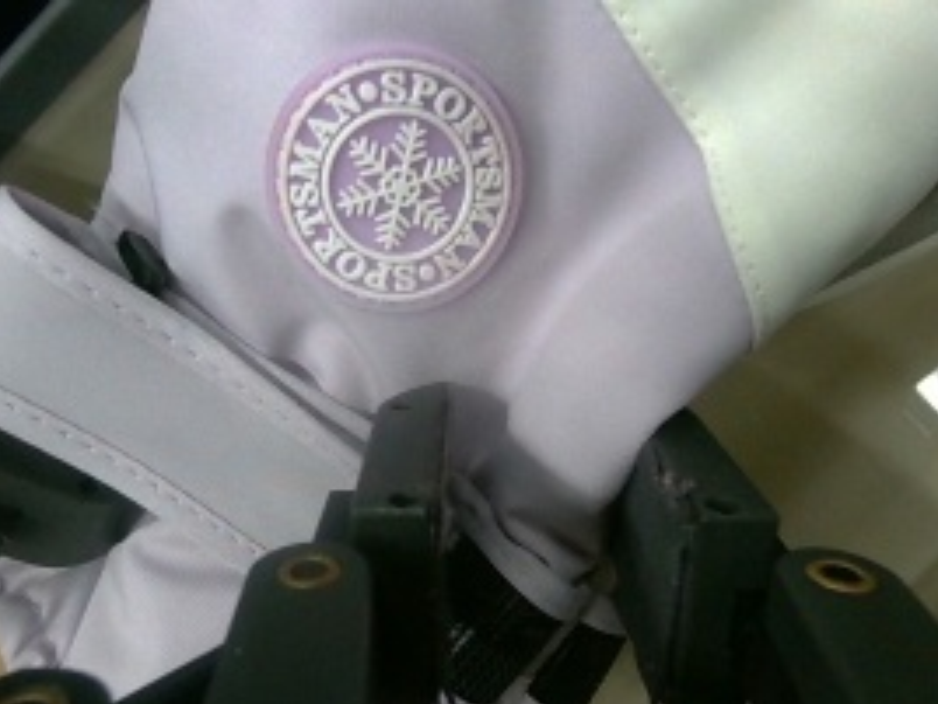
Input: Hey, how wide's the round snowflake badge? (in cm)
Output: 2.8 cm
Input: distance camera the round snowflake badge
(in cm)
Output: 8.6 cm
